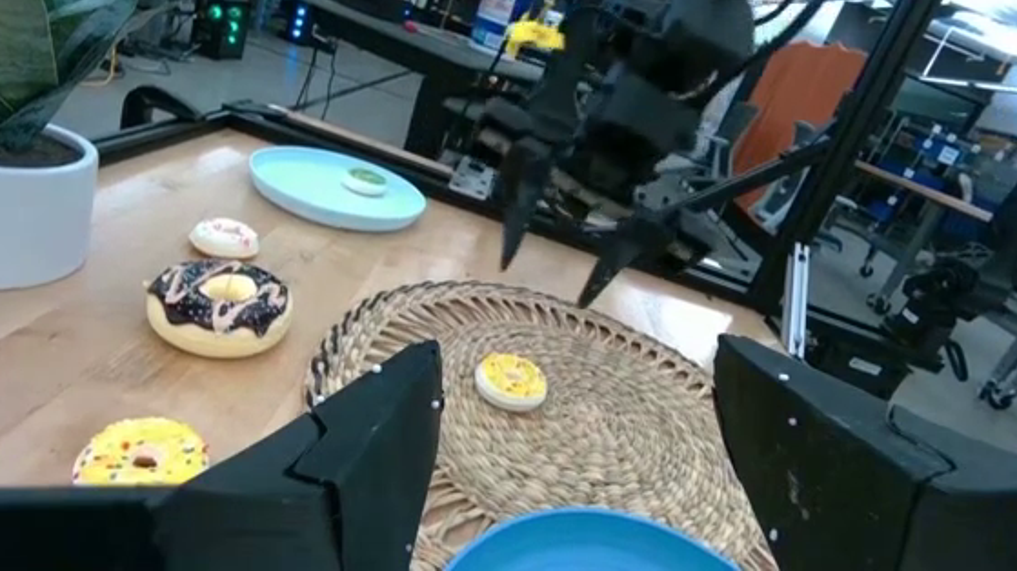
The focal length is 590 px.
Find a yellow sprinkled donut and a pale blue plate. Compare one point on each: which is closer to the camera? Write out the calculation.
Yellow sprinkled donut: pixel (148, 451), depth ~ 25.6 cm
Pale blue plate: pixel (299, 173), depth ~ 62.4 cm
Depths: 25.6 < 62.4
Answer: yellow sprinkled donut
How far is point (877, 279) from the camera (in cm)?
377.1
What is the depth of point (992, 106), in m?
4.327
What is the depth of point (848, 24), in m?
4.237
